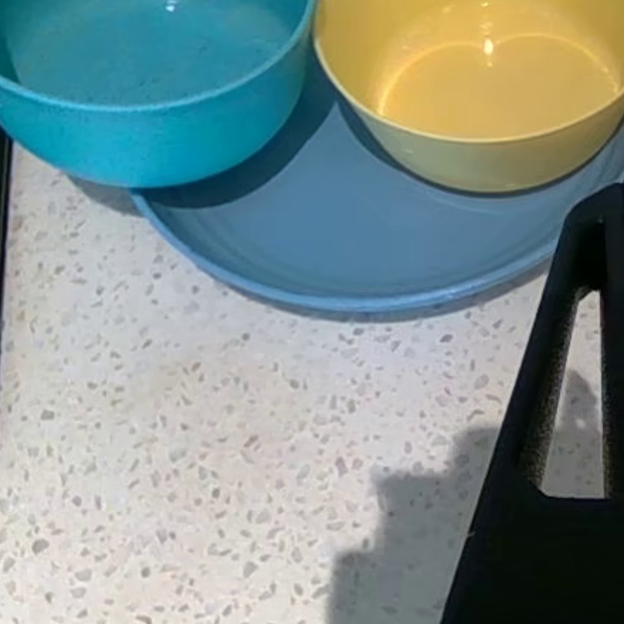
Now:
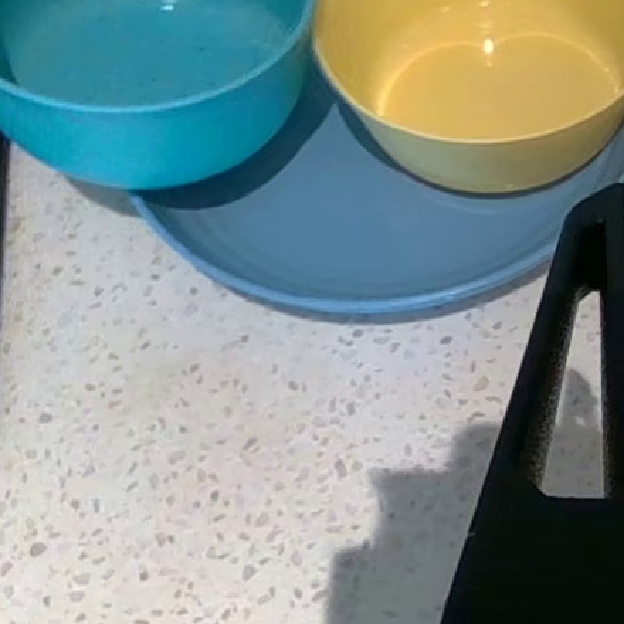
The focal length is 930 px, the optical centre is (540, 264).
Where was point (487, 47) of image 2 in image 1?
[487, 47]
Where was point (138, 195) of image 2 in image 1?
[139, 193]
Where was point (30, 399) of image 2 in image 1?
[32, 396]
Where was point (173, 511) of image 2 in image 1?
[175, 508]
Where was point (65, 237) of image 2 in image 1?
[68, 236]
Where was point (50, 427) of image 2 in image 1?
[52, 425]
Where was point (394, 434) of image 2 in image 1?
[395, 432]
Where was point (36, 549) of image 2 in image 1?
[38, 546]
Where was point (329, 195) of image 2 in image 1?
[330, 194]
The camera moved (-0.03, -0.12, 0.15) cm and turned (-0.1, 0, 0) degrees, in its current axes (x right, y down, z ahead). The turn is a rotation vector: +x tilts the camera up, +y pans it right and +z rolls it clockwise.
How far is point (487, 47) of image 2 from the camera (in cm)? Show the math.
In image 1: (487, 47)
Lens distortion: small
Without the rotation = (487, 47) rotated by (0.1, 0, 0) degrees = (487, 45)
Shift in y = 45 - 47 = -2 px, too small to triangulate
Depth ~ 36.2 cm
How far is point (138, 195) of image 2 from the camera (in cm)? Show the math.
In image 1: (139, 193)
Lens distortion: small
Without the rotation = (139, 193) rotated by (0.1, 0, 0) degrees = (139, 191)
Shift in y = 191 - 195 = -4 px, too small to triangulate
Depth ~ 31.4 cm
